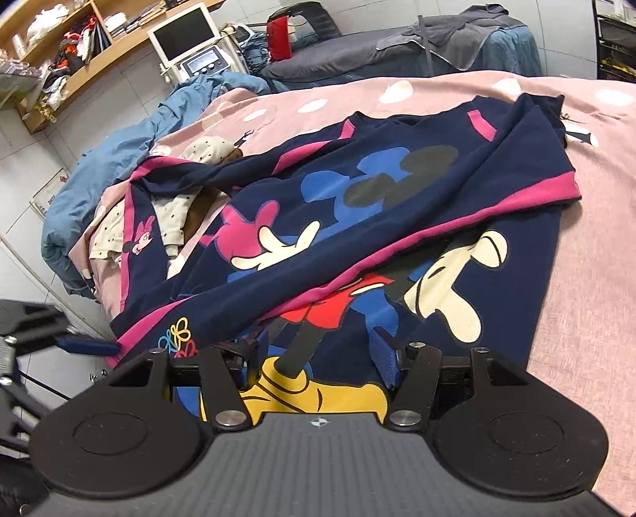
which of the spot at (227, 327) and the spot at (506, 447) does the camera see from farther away the spot at (227, 327)
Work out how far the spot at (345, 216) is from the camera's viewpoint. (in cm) approximately 27.3 cm
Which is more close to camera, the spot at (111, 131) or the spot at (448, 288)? the spot at (448, 288)
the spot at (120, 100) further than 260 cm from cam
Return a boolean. false
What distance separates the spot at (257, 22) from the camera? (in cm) approximately 187.2 cm
